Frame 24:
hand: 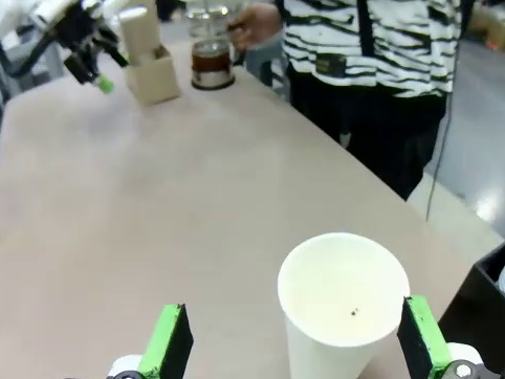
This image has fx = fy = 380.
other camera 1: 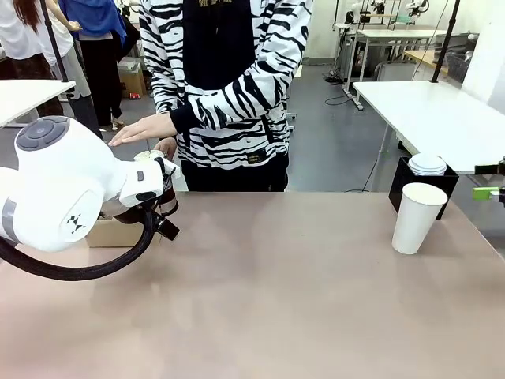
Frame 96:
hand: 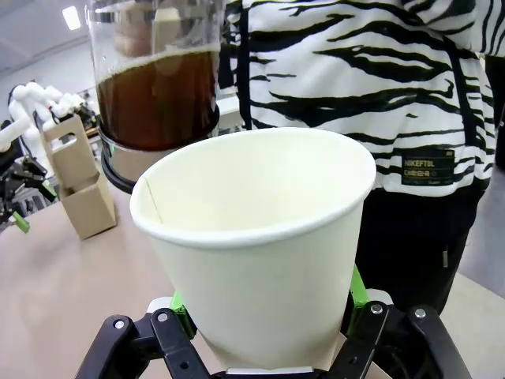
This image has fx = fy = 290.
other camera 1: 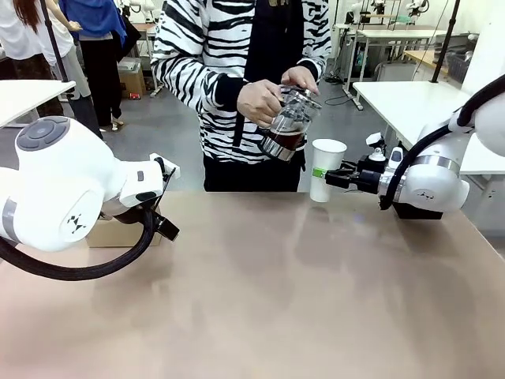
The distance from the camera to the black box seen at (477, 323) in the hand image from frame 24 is 27.3 centimeters.
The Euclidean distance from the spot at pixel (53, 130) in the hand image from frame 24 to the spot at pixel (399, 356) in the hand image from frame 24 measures 76.6 centimeters.
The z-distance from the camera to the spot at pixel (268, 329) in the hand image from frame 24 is 39.0 centimeters.
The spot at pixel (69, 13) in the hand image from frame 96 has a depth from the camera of 294.2 centimeters.
